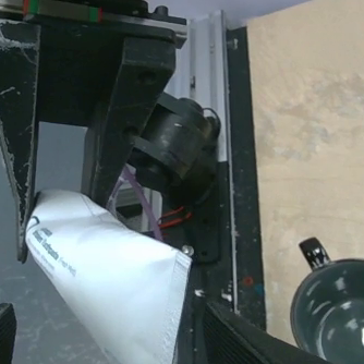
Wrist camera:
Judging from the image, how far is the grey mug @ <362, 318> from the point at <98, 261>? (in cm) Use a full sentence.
The straight-line distance between the grey mug @ <362, 318> and the point at <98, 261> is 34 centimeters.
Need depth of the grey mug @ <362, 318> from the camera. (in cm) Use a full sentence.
The camera sees the grey mug @ <362, 318> at a depth of 42 centimeters.
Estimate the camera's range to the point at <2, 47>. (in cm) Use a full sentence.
The z-distance from the camera to the point at <2, 47> is 17 centimeters.
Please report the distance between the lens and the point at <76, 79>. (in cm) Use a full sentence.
The point at <76, 79> lies at roughly 21 centimeters from the camera.
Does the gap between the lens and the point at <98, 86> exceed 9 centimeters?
Yep
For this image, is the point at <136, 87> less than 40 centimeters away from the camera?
Yep
